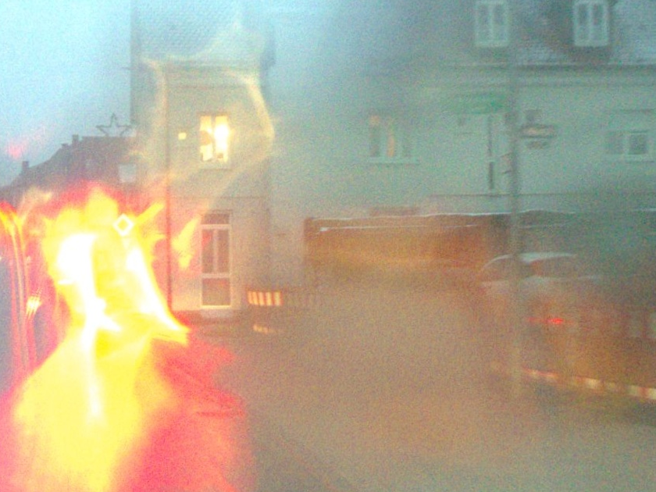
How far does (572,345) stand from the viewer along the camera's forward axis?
46.0 ft

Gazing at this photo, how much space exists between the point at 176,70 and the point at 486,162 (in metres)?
9.10

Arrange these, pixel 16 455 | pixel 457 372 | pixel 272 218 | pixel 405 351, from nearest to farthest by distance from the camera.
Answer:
pixel 16 455 < pixel 457 372 < pixel 405 351 < pixel 272 218

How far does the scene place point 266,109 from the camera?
35.3 m

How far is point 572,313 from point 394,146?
2229 cm

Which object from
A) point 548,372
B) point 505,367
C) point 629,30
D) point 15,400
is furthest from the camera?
point 629,30

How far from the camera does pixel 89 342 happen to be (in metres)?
22.6

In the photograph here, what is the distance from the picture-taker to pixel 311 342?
77.8 feet

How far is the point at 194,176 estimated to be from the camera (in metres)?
35.0

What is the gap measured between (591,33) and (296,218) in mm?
10047

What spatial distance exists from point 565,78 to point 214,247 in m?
10.9

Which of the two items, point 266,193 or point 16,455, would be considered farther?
point 266,193

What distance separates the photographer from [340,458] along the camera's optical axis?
1018cm

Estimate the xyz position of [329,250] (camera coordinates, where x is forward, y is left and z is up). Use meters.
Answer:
(28.18, -0.03, -0.10)

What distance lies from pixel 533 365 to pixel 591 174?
74.2 feet

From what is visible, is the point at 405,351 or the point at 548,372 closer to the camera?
the point at 548,372

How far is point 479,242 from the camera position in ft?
96.5

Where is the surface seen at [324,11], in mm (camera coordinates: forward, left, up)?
(35147, 119, 6160)

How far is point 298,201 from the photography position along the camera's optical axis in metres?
34.9

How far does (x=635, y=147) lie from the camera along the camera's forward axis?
37.3 m

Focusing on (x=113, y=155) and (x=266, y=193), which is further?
(x=113, y=155)

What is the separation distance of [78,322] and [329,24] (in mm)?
15264

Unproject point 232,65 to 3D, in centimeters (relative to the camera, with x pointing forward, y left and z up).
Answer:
(3502, 265, 475)
